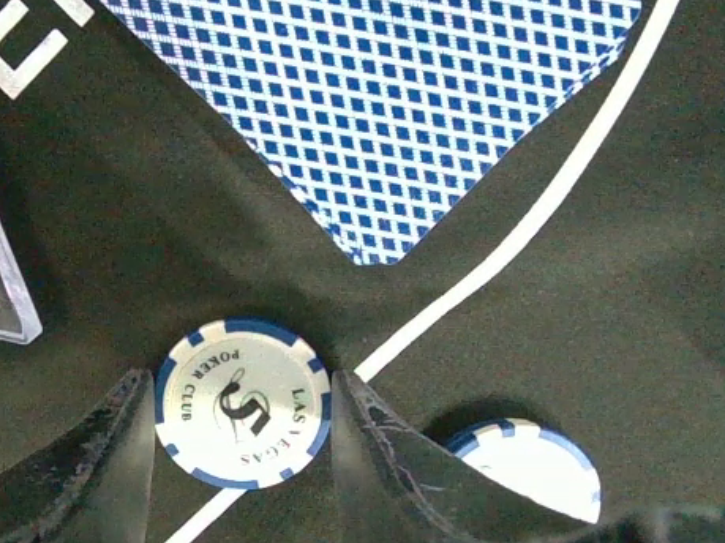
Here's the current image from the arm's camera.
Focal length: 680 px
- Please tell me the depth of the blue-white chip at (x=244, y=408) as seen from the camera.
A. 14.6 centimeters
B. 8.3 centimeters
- A. 14.6 centimeters
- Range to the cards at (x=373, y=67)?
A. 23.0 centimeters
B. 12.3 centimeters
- B. 12.3 centimeters
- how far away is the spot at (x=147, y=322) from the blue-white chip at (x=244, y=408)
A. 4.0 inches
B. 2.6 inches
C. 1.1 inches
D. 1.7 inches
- C. 1.1 inches
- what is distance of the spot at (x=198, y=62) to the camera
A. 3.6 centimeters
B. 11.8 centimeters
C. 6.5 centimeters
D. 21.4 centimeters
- B. 11.8 centimeters
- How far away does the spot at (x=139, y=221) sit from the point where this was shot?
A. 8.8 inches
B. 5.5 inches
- B. 5.5 inches
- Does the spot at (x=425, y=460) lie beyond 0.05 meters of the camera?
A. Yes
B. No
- A. Yes
